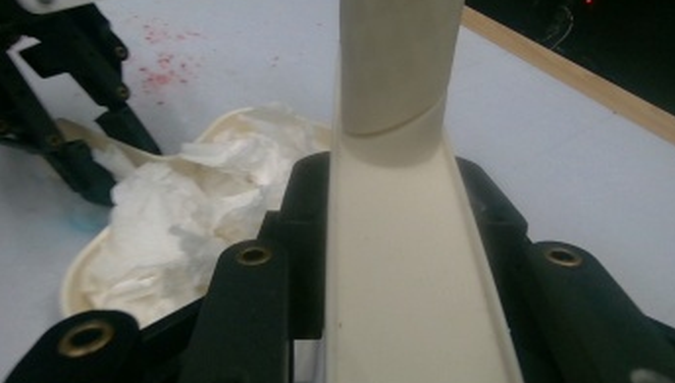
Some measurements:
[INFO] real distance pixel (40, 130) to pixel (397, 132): 17.9 cm
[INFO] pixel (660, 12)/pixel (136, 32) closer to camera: pixel (136, 32)
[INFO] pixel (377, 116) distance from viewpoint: 9.4 cm
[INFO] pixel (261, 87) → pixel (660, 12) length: 162.7 cm
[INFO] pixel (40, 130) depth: 19.4 cm
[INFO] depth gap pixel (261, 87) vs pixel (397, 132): 24.0 cm
